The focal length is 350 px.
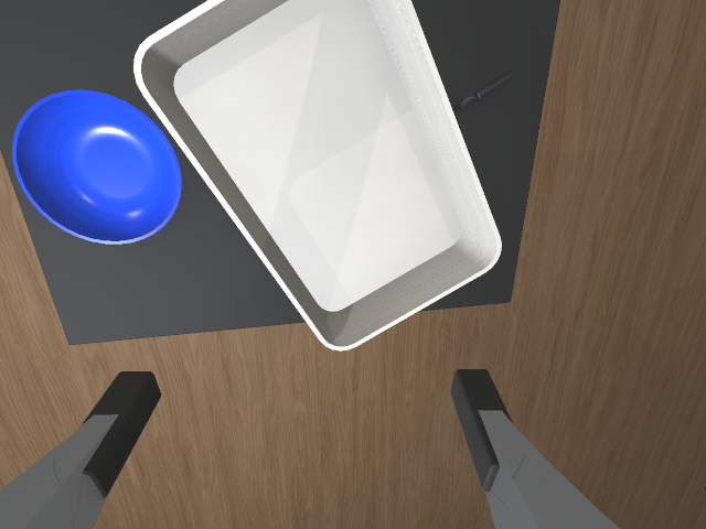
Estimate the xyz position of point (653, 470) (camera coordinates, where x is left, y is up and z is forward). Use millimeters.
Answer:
(-1707, -1169, 1980)

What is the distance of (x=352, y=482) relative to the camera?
5.237 ft

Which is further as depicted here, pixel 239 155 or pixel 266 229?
pixel 266 229

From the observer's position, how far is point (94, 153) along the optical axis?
1.078 ft

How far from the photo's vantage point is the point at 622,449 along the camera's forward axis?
1.862 m

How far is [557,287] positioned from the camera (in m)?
1.412

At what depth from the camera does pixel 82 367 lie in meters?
1.182

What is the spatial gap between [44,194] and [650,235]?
1833 mm

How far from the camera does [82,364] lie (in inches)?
46.39

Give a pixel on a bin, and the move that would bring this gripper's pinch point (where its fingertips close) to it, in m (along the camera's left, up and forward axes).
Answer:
(327, 152), offset (0.013, 0.153, 0.259)

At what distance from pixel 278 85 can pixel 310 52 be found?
4.3 cm

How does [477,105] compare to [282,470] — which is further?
[282,470]

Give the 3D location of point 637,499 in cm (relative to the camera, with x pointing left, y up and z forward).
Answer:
(-167.6, -139.0, 205.7)

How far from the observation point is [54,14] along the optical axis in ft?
0.960

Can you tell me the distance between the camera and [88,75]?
0.311 m

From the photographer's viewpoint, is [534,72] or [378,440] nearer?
[534,72]

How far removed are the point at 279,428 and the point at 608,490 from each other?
193.3 centimetres

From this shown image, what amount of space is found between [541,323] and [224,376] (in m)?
1.288

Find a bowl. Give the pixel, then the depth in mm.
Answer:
(96, 166), 333 mm
